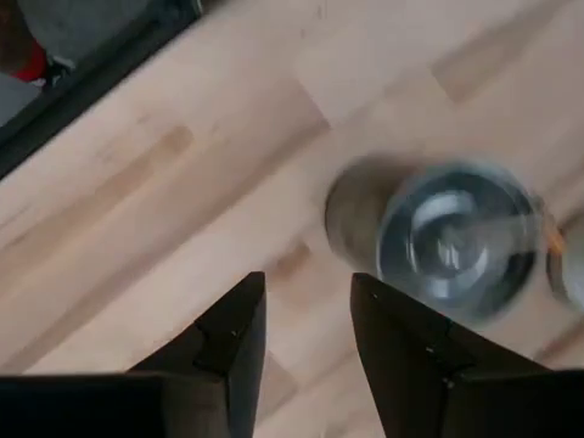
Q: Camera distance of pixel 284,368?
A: 26.3 cm
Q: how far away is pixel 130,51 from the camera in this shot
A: 21.4 cm
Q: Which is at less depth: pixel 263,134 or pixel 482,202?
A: Pixel 482,202
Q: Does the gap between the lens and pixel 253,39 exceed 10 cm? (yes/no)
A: Yes
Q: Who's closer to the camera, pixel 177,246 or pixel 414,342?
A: Pixel 414,342
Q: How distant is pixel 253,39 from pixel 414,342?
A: 20.6 cm
